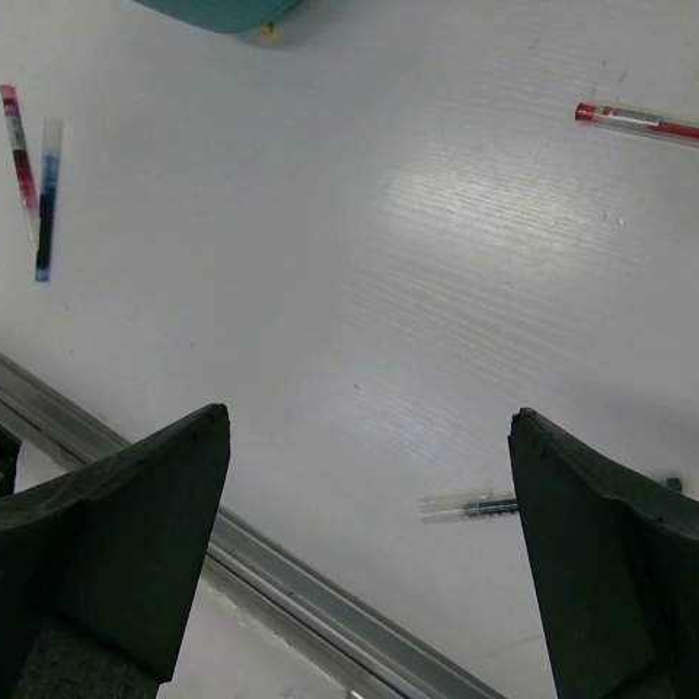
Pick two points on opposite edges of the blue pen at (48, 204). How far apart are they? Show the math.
Real size ≈ 14.0 cm
Opposite edges: (44, 282), (53, 120)
Size in pixels = √((53 − 44)² + (282 − 120)²) = 162 px
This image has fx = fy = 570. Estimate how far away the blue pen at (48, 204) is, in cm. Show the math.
Depth = focal length × real size / size in pixels = 570 × 14.0 / 162 = 49.3 cm
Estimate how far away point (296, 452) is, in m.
0.39
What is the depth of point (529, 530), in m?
0.13
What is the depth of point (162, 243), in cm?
42.9
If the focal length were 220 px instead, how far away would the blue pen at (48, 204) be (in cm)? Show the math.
Depth = focal length × real size / size in pixels = 220 × 14.0 / 162 = 19.0 cm
